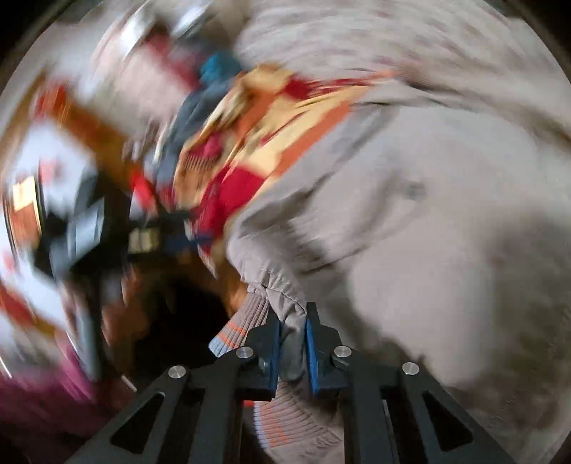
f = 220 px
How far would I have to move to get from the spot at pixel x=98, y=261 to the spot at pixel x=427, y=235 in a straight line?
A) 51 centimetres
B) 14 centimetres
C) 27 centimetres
C) 27 centimetres

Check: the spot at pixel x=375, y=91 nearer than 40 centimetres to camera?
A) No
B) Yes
B) Yes

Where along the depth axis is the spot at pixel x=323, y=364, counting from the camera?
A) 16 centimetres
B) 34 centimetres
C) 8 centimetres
C) 8 centimetres

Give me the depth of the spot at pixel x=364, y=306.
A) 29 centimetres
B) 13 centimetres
B) 13 centimetres

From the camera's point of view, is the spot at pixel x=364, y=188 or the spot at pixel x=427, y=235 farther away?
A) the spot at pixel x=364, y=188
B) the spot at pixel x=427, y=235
A) the spot at pixel x=364, y=188

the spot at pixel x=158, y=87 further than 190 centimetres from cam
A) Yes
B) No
B) No

